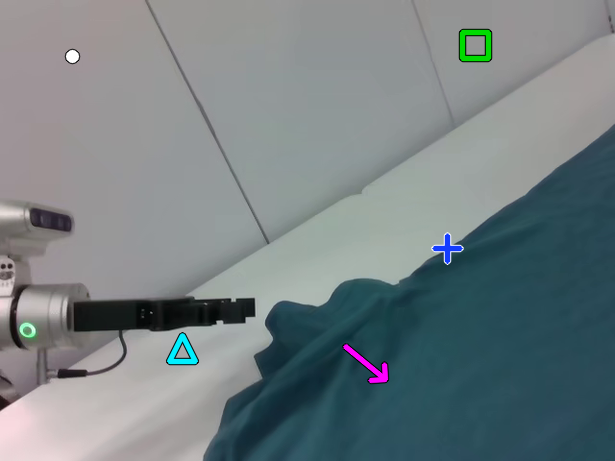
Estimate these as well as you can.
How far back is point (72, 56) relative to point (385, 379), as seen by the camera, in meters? 0.286
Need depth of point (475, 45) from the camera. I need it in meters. 0.989
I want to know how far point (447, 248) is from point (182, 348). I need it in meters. 0.325
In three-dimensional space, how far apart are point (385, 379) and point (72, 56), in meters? 0.568
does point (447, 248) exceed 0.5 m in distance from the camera yes
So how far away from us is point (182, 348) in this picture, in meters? 0.683
